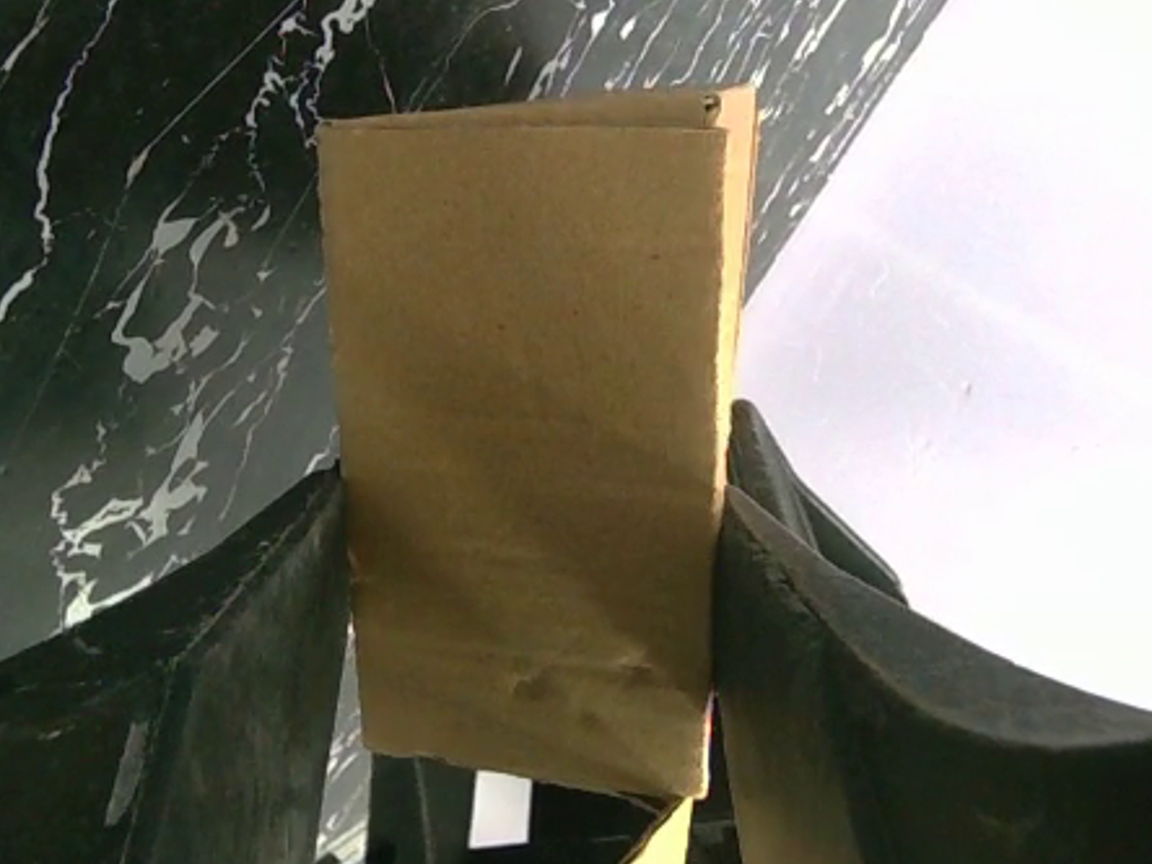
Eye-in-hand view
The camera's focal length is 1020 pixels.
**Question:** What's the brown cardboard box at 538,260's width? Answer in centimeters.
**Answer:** Roughly 4.9 centimeters

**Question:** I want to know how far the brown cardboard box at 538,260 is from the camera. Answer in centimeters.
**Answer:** Roughly 12.1 centimeters

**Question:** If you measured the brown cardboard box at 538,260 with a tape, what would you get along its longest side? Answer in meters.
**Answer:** Roughly 0.091 meters

